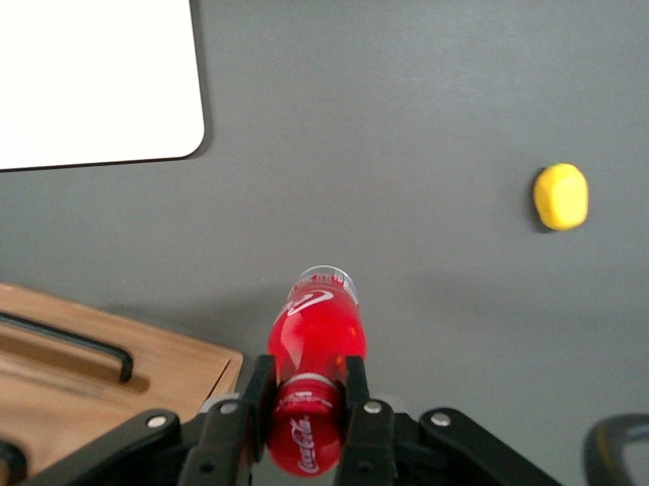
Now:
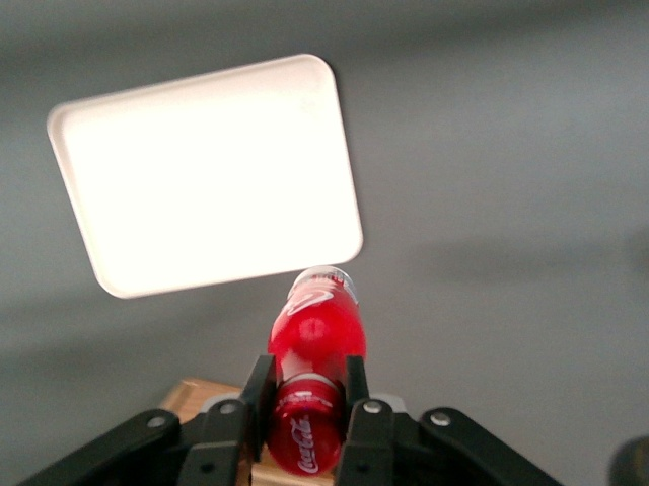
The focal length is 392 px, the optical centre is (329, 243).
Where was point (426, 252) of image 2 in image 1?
[276, 157]
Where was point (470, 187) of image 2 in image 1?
[326, 87]
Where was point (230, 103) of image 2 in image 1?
out of view
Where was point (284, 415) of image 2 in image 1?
moved
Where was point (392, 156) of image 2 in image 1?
[244, 41]
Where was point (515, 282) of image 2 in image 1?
[371, 203]
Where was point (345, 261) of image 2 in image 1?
[186, 157]
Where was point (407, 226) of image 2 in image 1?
[256, 124]
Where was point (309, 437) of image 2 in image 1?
moved
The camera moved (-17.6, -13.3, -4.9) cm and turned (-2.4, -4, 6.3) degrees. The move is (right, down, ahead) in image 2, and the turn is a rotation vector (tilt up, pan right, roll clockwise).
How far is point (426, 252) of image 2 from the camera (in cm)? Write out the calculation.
In image 1: (276, 157)
Lens distortion: small
Corrected for the turn = (276, 157) rotated by (2.4, 4, -6.3) degrees = (293, 145)
Disparity in x = 293 − 426 = -133 px
Pixels from centre = 293 − 329 = -36 px
Depth = (focal length × move right − pixels from centre × move ahead) / disparity = (392 × (-17.6) − (-36) × (-4.9)) / (-133) = (-6899.2 − 176.4) / (-133) = -7075.6 / (-133) = 53.2 cm
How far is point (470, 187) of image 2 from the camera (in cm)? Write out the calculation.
In image 1: (326, 87)
Lens distortion: small
Corrected for the turn = (326, 87) rotated by (2.4, 4, -6.3) degrees = (335, 67)
Disparity in x = 335 − 470 = -135 px
Pixels from centre = 335 − 329 = 6 px
Depth = (focal length × move right − pixels from centre × move ahead) / disparity = (392 × (-17.6) − 6 × (-4.9)) / (-135) = (-6899.2 − (-29.4)) / (-135) = -6869.8 / (-135) = 50.9 cm
